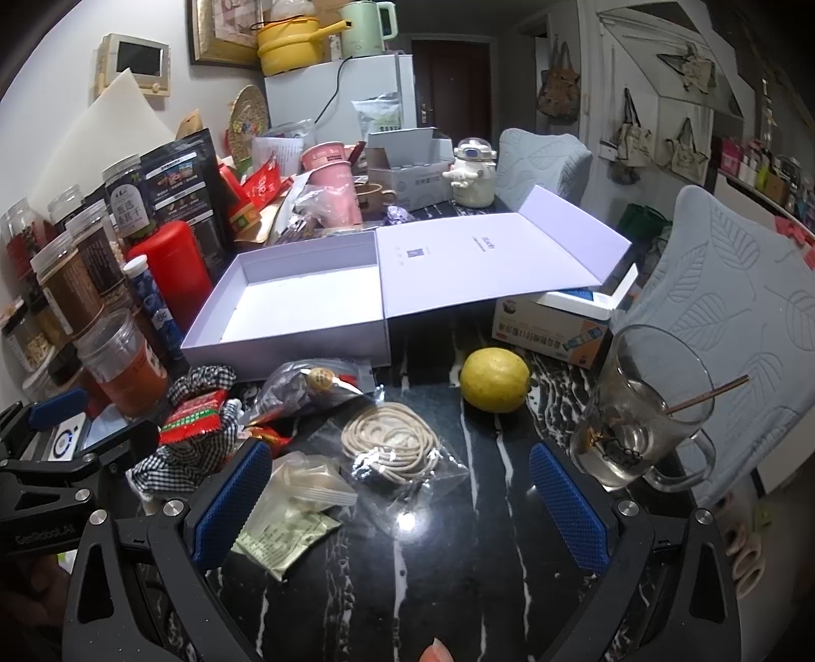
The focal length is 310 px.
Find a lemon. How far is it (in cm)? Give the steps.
Location: (494, 380)
Endpoints: (460, 371), (528, 389)
Span in pixels = sqrt((528 - 460)**2 + (389 - 371)**2) = 70 px
Physical span ~ 5.7 cm
Depth = focal length * physical span / span in pixels = 310 * 5.7 / 70 = 25.2 cm
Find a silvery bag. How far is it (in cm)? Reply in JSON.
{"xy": [306, 387], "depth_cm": 24.9}
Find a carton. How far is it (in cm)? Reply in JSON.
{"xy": [550, 326], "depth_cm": 28.7}
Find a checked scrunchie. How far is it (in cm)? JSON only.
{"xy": [201, 380], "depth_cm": 26.7}
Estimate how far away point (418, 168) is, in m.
0.607
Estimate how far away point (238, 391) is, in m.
0.302
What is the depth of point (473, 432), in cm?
25.4
